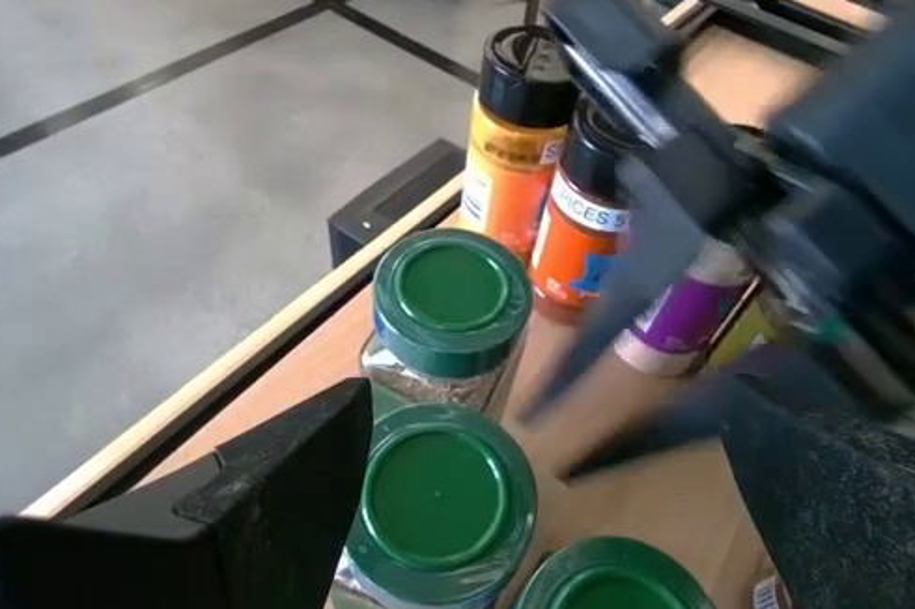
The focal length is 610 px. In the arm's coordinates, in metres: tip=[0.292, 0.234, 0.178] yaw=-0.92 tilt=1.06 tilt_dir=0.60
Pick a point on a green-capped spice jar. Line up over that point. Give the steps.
Green-capped spice jar: at (439, 535)
Where the gripper would land: (515, 480)
Offset right in the image ≈ -0.016 m
Offset up in the image ≈ -0.013 m
Image right, in the arm's axes = (cos(yaw), sin(yaw)) = (cos(-0.92), sin(-0.92)) = (0.606, -0.796)
Image up, in the arm's axes = (-sin(yaw), cos(yaw)) = (0.796, 0.606)
Move = offset right × image right + offset up × image up = -0.016 × (0.606, -0.796) + (-0.013) × (0.796, 0.606) = (-0.020, 0.005) m
Goal = tip + move = (0.292, 0.234) + (-0.020, 0.005) = (0.272, 0.239) m
Distance to move = √((-0.020)² + 0.005²) = 0.021 m
Lined up already (within 0.02 m)? 0.021 ≥ 0.02, so no
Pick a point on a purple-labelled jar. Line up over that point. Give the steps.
Purple-labelled jar: at (660, 344)
Where the gripper would land: (515, 480)
Offset right in the image ≈ 0.077 m
Offset up in the image ≈ 0.100 m
Image right, in the arm's axes = (cos(yaw), sin(yaw)) = (cos(-0.92), sin(-0.92)) = (0.606, -0.796)
Image up, in the arm's axes = (-sin(yaw), cos(yaw)) = (0.796, 0.606)
Move = offset right × image right + offset up × image up = 0.077 × (0.606, -0.796) + 0.100 × (0.796, 0.606) = (0.126, -0.001) m
Goal = tip + move = (0.292, 0.234) + (0.126, -0.001) = (0.418, 0.233) m
Distance to move = √(0.126² + (-0.001)²) = 0.126 m
Lined up already (within 0.02 m)? 0.126 ≥ 0.02, so no
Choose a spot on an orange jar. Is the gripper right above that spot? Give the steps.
Orange jar: at (585, 215)
Where the gripper would land: (515, 480)
Offset right in the image ≈ 0.037 m
Offset up in the image ≈ 0.126 m
Image right, in the arm's axes = (cos(yaw), sin(yaw)) = (cos(-0.92), sin(-0.92)) = (0.606, -0.796)
Image up, in the arm's axes = (-sin(yaw), cos(yaw)) = (0.796, 0.606)
Move = offset right × image right + offset up × image up = 0.037 × (0.606, -0.796) + 0.126 × (0.796, 0.606) = (0.123, 0.047) m
Goal = tip + move = (0.292, 0.234) + (0.123, 0.047) = (0.415, 0.281) m
Distance to move = √(0.123² + 0.047²) = 0.132 m
Lined up (within 0.02 m)? 0.132 ≥ 0.02, so no
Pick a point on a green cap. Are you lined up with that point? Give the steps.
Green cap: at (452, 281)
Where the gripper would land: (515, 480)
Offset right in the image ≈ -0.016 m
Offset up in the image ≈ 0.055 m
Image right, in the arm's axes = (cos(yaw), sin(yaw)) = (cos(-0.92), sin(-0.92)) = (0.606, -0.796)
Image up, in the arm's axes = (-sin(yaw), cos(yaw)) = (0.796, 0.606)
Move = offset right × image right + offset up × image up = -0.016 × (0.606, -0.796) + 0.055 × (0.796, 0.606) = (0.034, 0.046) m
Goal = tip + move = (0.292, 0.234) + (0.034, 0.046) = (0.326, 0.280) m
Distance to move = √(0.034² + 0.046²) = 0.057 m
Lined up (within 0.02 m)? 0.057 ≥ 0.02, so no
